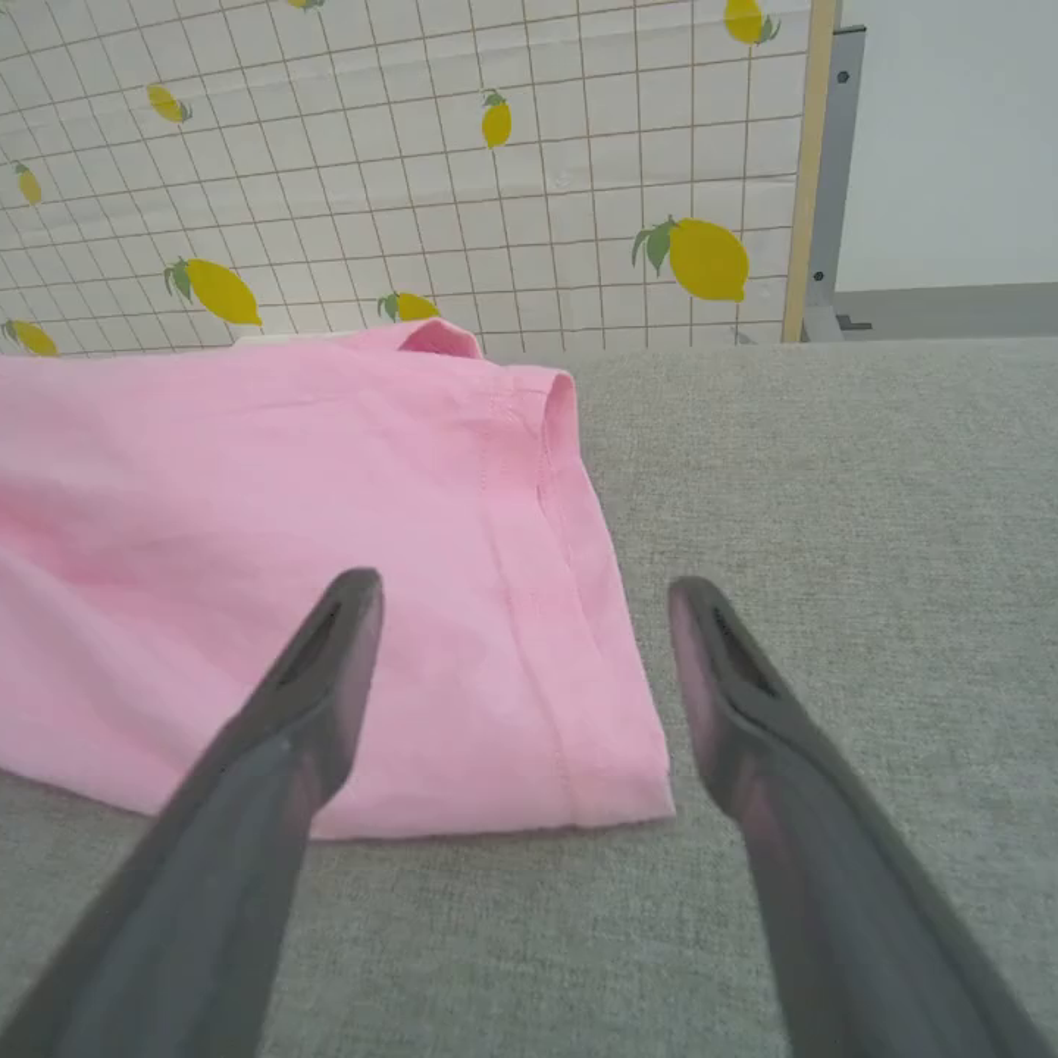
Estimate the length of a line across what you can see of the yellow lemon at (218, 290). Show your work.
Physical size ≈ 12.0 cm
Opposite edges: (173, 265), (257, 312)
Size in pixels = √((257 - 173)² + (312 - 265)²) = 96 px
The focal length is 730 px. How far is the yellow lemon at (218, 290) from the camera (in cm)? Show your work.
Distance = focal length · physical size / size in pixels = 730 · 12.0 / 96 = 91.2 cm
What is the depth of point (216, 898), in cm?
6.2
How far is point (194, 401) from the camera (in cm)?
23.6
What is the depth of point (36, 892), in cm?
15.9
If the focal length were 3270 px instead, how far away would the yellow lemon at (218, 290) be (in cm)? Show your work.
Distance = focal length · physical size / size in pixels = 3270 · 12.0 / 96 = 408.8 cm
